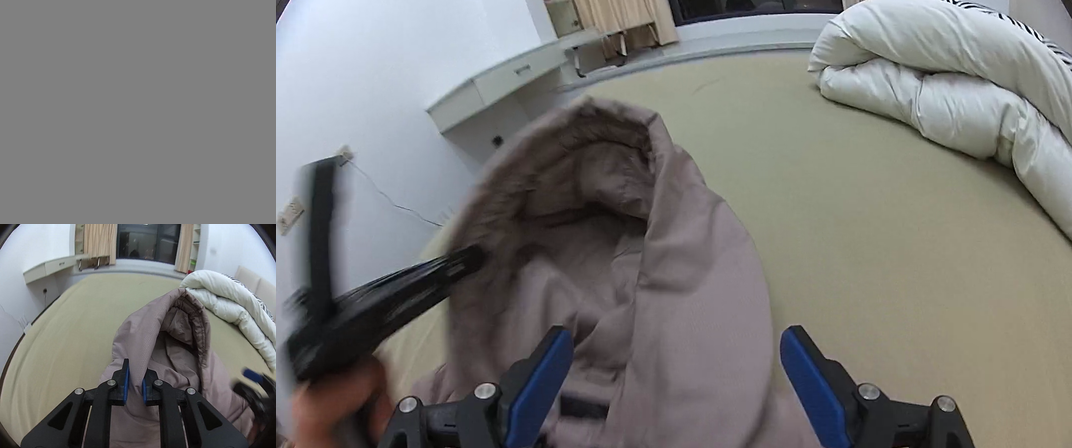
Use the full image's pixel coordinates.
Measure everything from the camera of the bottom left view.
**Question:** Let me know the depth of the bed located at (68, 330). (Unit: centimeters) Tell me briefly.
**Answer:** Looks like 32.2 cm.

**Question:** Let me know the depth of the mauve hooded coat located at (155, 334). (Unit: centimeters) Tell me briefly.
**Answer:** Looks like 12.0 cm.

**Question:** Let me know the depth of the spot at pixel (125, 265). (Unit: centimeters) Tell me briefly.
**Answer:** Looks like 193.0 cm.

